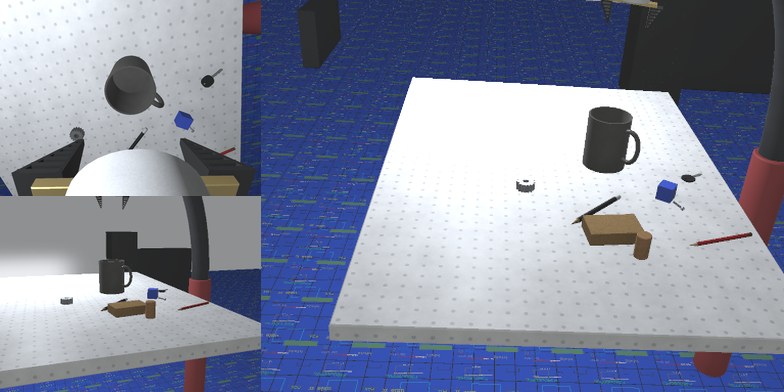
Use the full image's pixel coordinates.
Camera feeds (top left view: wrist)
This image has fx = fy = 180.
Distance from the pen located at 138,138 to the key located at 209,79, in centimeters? Roughly 22.7cm.
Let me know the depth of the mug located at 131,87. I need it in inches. Roughly 16.2in.
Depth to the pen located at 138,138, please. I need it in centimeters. Roughly 46.0cm.
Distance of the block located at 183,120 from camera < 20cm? No.
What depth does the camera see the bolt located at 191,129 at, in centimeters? Roughly 45.1cm.
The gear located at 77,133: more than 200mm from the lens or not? Yes.
